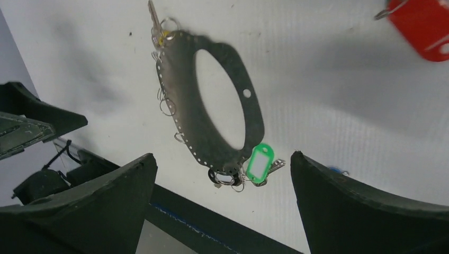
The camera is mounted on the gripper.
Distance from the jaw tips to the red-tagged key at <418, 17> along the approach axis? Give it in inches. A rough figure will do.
2 inches
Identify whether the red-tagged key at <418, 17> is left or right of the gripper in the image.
right
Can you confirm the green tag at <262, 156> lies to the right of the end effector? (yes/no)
yes
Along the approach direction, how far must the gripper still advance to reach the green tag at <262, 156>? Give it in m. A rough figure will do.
0.05 meters
